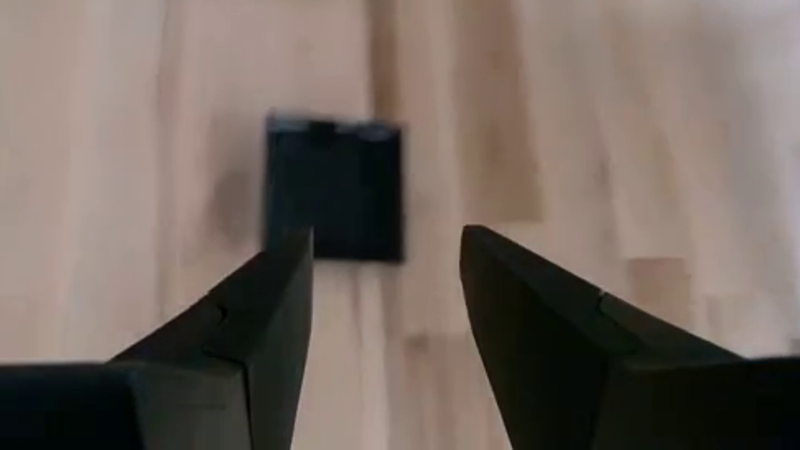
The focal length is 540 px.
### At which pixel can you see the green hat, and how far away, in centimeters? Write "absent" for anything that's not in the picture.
absent

### Give a pixel on the square plate, and its distance along the optical axis in centimeters. Write "absent" for anything that's not in the picture.
(334, 187), 23.4 cm

